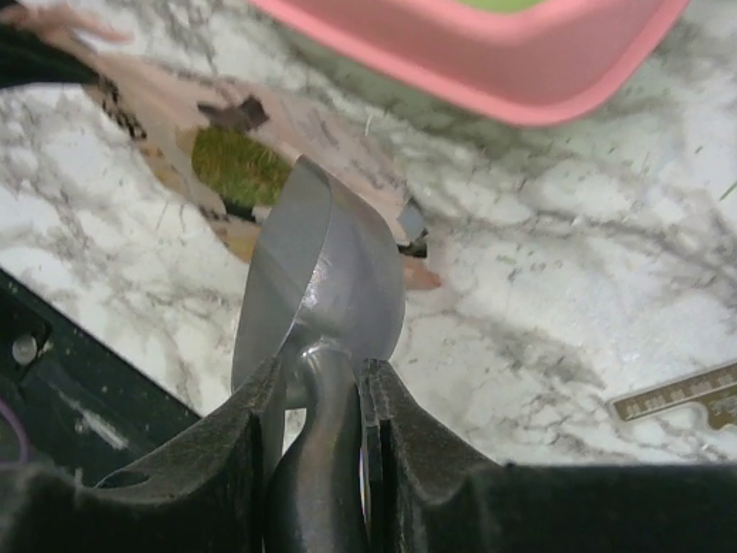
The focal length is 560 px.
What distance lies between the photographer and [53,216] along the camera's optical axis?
0.56 m

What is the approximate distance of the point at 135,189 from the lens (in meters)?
0.54

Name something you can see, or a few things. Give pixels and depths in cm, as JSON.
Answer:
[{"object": "thin flat strip", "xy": [723, 394], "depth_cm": 40.1}, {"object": "grey scoop", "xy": [333, 281], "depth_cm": 16.8}]

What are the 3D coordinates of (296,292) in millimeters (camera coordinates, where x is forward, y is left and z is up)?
(169, 22, -5)

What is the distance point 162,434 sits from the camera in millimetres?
510

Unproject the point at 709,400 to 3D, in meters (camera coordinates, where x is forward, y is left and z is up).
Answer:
(0.402, -0.245, -0.089)

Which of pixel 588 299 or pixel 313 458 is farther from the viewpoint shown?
pixel 588 299

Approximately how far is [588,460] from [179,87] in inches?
15.03

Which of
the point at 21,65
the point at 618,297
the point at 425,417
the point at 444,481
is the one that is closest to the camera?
the point at 444,481

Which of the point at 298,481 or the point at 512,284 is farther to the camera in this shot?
the point at 512,284

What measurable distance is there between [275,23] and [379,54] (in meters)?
0.17

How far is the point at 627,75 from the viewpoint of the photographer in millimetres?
367

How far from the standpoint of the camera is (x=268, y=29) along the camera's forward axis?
1.723ft

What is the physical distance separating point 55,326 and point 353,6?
1.379 feet

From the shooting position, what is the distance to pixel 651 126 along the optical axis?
0.44 meters

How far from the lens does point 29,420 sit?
54.3 cm

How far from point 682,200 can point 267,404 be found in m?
0.42

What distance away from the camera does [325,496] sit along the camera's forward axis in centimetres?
9.8
